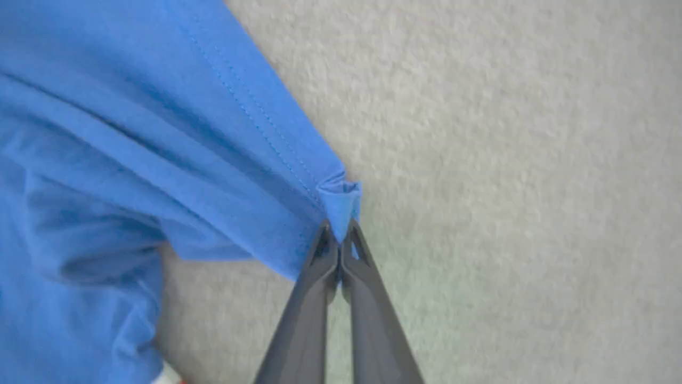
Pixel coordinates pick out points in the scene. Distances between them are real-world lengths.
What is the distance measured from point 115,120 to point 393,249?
0.410ft

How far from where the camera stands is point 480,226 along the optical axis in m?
0.132

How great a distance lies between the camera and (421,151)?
12.5 centimetres

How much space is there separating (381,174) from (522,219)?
8.2 cm

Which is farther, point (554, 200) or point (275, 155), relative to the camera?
point (554, 200)

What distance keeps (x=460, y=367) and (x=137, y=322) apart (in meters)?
0.150

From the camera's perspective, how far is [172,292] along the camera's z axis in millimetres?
111

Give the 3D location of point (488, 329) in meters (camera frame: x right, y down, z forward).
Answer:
(0.079, 0.072, 0.134)

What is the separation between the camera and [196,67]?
10.3 centimetres

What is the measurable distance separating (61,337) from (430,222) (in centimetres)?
16.0

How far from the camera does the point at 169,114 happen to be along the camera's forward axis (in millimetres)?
103

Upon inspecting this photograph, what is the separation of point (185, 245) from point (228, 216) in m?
0.022

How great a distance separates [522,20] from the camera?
0.137m

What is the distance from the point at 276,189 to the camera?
11.0 centimetres

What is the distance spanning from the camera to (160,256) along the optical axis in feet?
0.355

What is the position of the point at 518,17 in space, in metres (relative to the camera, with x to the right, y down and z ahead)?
(0.097, -0.093, 0.137)

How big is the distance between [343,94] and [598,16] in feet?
0.551

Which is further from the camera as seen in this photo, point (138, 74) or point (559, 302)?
point (559, 302)

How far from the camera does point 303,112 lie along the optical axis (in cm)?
10.9

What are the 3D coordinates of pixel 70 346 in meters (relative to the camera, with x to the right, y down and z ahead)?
(-0.104, 0.061, 0.098)

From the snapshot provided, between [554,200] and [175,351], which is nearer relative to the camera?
[175,351]
